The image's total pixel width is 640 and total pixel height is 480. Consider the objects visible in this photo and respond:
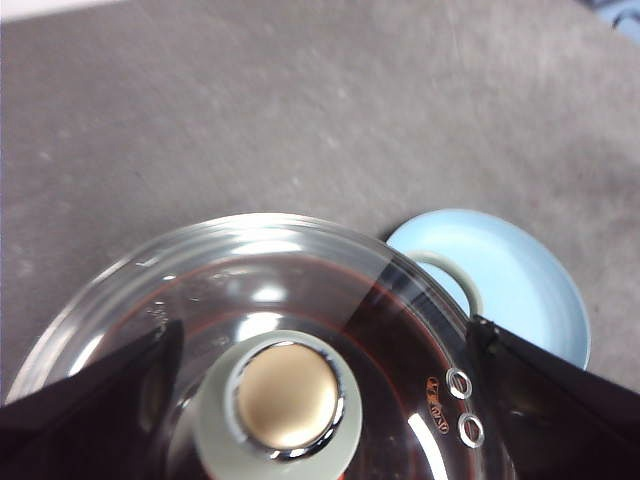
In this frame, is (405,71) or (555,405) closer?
(555,405)

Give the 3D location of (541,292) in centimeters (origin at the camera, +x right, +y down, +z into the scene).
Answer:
(21.2, 5.1, 45.2)

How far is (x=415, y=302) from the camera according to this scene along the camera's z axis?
0.927 ft

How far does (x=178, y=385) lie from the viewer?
0.271m

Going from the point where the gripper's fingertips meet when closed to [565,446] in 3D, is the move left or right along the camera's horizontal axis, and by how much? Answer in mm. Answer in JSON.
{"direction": "right", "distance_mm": 47}

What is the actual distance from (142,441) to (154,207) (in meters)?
0.360

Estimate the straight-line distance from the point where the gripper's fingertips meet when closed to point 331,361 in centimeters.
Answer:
6.1

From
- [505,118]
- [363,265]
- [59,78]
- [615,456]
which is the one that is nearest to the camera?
[615,456]

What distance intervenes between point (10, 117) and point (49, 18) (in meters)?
0.176

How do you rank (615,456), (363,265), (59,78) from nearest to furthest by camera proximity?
(615,456), (363,265), (59,78)

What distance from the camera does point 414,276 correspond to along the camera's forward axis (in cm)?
28.7

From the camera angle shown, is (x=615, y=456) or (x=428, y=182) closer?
(x=615, y=456)

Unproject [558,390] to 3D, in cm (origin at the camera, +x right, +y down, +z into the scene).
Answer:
(4.6, 3.0, 9.1)

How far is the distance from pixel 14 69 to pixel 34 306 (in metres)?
0.299

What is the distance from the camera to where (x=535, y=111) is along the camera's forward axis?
0.622 m

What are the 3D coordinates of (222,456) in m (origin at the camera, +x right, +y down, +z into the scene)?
(-0.040, 0.082, 0.174)

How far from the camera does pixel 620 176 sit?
57.7 cm

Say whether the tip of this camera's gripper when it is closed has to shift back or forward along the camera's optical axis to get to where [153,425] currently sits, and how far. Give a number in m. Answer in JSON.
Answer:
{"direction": "back", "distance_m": 0.020}

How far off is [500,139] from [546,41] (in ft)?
0.897

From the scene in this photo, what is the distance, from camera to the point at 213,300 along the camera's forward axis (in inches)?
11.36

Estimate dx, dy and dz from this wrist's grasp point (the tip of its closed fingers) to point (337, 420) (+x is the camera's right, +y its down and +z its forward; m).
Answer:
(0.004, 0.043, 0.045)

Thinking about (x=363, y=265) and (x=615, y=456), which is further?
(x=363, y=265)

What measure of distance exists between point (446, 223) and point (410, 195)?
53 millimetres

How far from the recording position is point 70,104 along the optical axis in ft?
1.604

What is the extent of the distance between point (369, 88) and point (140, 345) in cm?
53.8

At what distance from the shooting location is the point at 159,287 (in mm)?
266

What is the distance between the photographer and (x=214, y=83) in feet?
1.788
